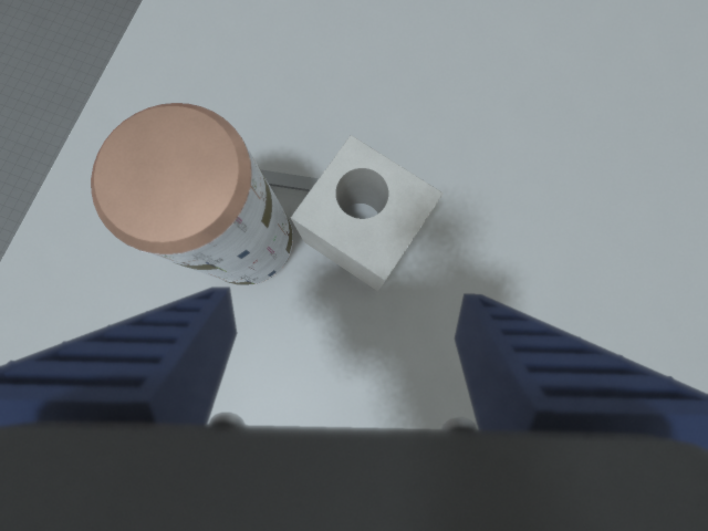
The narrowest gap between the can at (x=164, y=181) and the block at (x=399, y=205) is 0.7 centimeters.
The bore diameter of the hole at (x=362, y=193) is 3.0 centimeters.
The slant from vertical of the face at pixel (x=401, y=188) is 90 degrees.
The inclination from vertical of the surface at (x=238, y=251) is 0 degrees.
